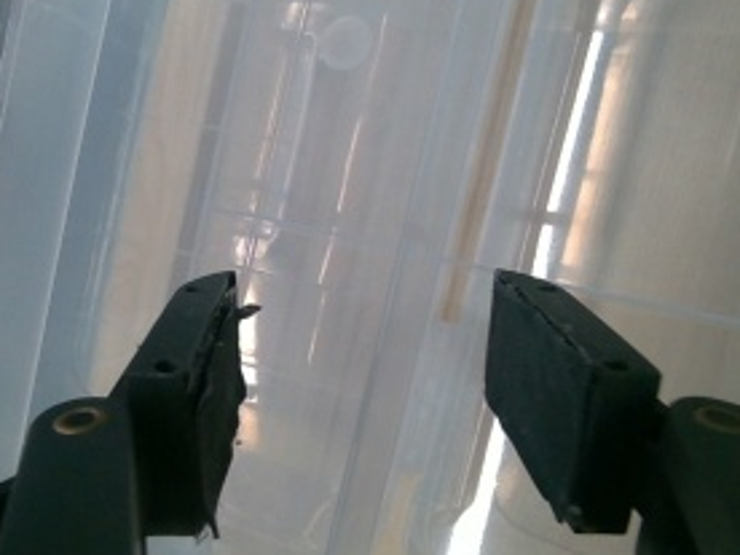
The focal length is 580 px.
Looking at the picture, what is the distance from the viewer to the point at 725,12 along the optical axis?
0.850 ft

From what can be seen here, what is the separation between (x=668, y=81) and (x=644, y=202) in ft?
0.173

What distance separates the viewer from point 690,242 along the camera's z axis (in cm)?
26.0

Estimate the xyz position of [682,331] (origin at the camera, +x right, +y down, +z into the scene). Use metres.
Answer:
(0.130, 0.023, 0.260)

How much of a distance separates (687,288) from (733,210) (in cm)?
3.6

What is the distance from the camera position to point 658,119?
10.50 inches

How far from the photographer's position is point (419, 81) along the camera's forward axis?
308 millimetres

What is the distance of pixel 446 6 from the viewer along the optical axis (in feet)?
0.996

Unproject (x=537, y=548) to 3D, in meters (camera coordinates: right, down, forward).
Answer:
(0.076, 0.125, 0.276)

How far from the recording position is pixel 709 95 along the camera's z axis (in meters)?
0.260

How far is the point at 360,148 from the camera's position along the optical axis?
0.319m

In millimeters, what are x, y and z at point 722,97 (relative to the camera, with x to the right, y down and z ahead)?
(145, -75, 258)

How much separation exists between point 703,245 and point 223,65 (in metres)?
0.277

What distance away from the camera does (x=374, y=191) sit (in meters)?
0.316

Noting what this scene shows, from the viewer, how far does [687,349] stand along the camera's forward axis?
0.259 m
